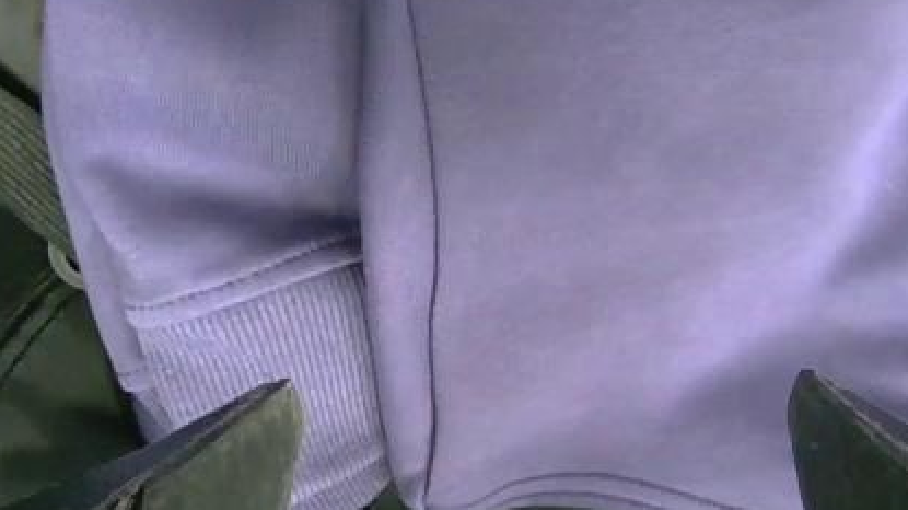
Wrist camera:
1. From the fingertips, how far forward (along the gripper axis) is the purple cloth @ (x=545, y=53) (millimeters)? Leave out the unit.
79
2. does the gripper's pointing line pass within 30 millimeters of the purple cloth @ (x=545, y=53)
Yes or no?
Yes
